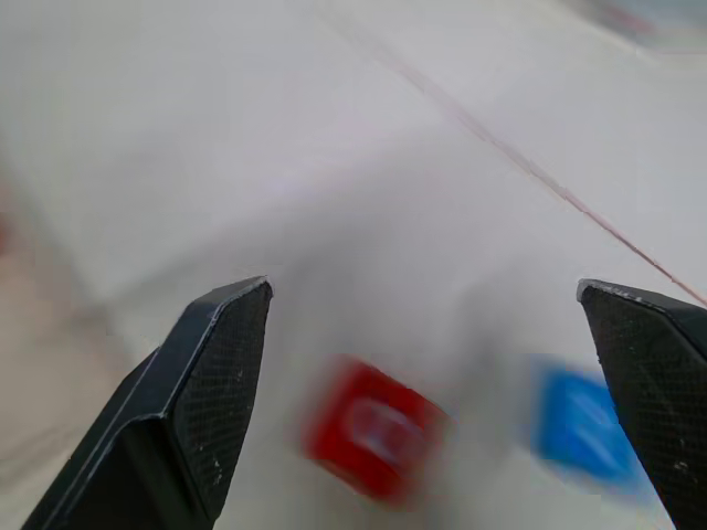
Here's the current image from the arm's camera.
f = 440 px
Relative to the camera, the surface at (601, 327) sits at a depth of 4 inches.
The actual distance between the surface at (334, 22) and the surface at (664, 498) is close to 10 inches.
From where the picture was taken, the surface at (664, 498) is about 3 inches away.
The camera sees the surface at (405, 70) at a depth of 9 inches.
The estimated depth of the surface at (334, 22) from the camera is 9 inches.
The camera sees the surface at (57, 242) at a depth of 6 inches.
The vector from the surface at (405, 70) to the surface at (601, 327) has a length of 7 inches.
